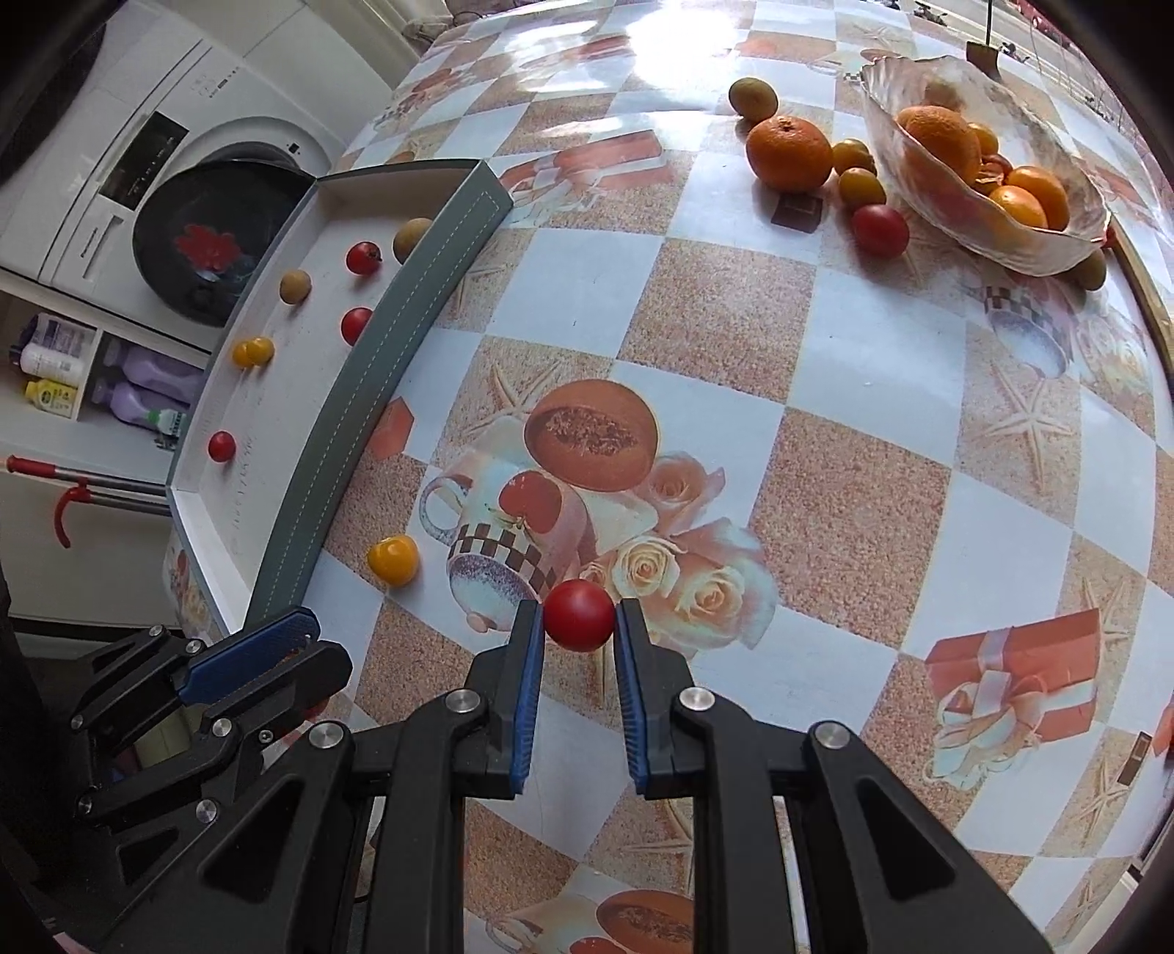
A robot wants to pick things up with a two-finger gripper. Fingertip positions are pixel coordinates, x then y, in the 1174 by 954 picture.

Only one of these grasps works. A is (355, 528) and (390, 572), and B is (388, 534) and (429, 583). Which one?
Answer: B

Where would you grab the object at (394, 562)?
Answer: [[402, 609], [407, 514]]

